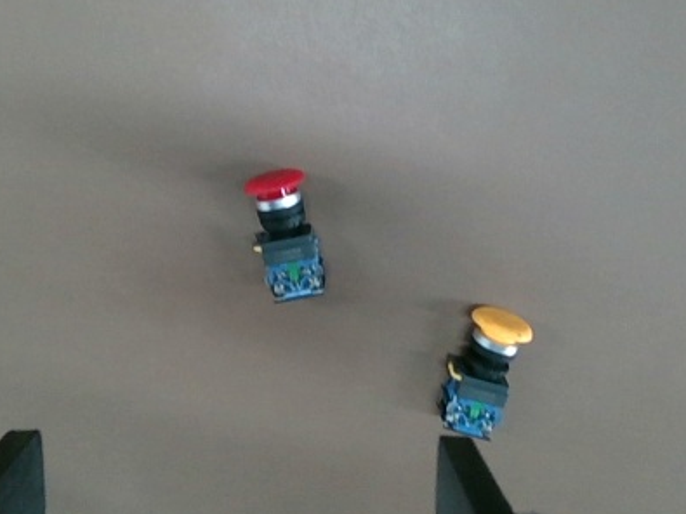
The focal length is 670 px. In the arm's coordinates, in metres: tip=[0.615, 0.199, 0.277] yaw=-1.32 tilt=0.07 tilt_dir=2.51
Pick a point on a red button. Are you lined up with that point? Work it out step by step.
Red button: pixel (282, 233)
Where the gripper would land: (292, 238)
Offset right in the picture: about -0.007 m
Offset up in the picture: about 0.003 m
Picture right, in the arm's axes = (cos(yaw), sin(yaw)) = (cos(-1.32), sin(-1.32)) = (0.248, -0.969)
Picture up, in the arm's axes = (-sin(yaw), cos(yaw)) = (0.969, 0.248)
Move = offset right * picture right + offset up * picture up = -0.007 * (0.248, -0.969) + 0.003 * (0.969, 0.248) = (0.001, 0.008) m
New position = tip + move = (0.615, 0.199) + (0.001, 0.008) = (0.616, 0.207) m
Distance to move = sqrt(0.001^2 + 0.008^2) = 0.008 m
Lined up (within 0.02 m)? 0.008 < 0.02, so yes
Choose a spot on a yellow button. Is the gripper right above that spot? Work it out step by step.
Yellow button: pixel (488, 372)
Where the gripper would land: (292, 238)
Offset right in the picture: about 0.125 m
Offset up in the picture: about -0.089 m
Picture right, in the arm's axes = (cos(yaw), sin(yaw)) = (cos(-1.32), sin(-1.32)) = (0.248, -0.969)
Picture up, in the arm's axes = (-sin(yaw), cos(yaw)) = (0.969, 0.248)
Move = offset right * picture right + offset up * picture up = 0.125 * (0.248, -0.969) + (-0.089) * (0.969, 0.248) = (-0.055, -0.143) m
New position = tip + move = (0.615, 0.199) + (-0.055, -0.143) = (0.560, 0.056) m
Distance to move = sqrt((-0.055)^2 + (-0.143)^2) = 0.153 m
Lined up (within 0.02 m)? 0.153 >= 0.02, so no
